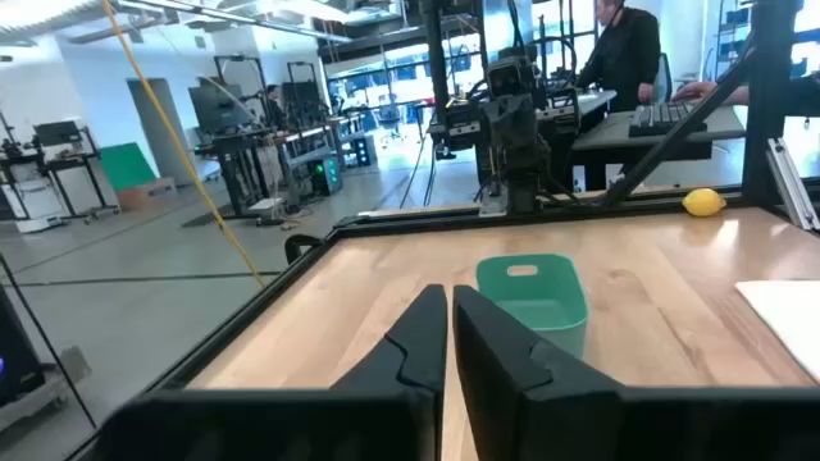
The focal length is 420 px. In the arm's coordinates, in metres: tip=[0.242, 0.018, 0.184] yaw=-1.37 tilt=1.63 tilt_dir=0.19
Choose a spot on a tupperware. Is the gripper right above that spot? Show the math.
Tupperware: pixel (532, 297)
Going straight down, the gripper lands: below the picture
Offset right in the picture: about 0.099 m
Offset up in the picture: about 0.331 m
Picture right, in the arm's axes = (cos(yaw), sin(yaw)) = (cos(-1.37), sin(-1.37)) = (0.199, -0.980)
Picture up, in the arm's axes = (-sin(yaw), cos(yaw)) = (0.980, 0.199)
Move = offset right * picture right + offset up * picture up = 0.099 * (0.199, -0.980) + 0.331 * (0.980, 0.199) = (0.344, -0.031) m
Target = tip + move = (0.242, 0.018) + (0.344, -0.031) = (0.586, -0.013) m
Length of the move = sqrt(0.344^2 + (-0.031)^2) = 0.345 m
Lined up (within 0.02 m)? 0.345 >= 0.02, so no
